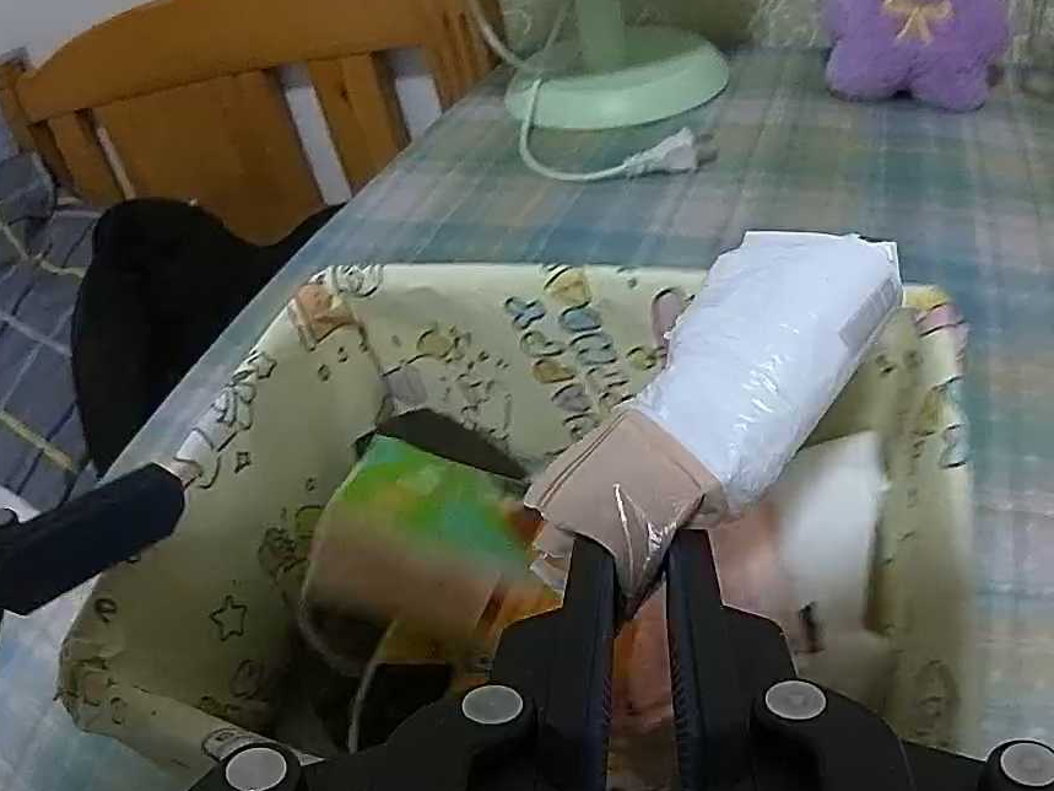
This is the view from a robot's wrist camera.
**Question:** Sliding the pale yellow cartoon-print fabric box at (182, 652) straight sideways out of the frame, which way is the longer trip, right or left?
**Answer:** right

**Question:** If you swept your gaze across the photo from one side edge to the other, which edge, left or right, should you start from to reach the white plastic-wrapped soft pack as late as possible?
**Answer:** left

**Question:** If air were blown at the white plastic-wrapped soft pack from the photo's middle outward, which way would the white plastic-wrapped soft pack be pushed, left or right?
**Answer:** right

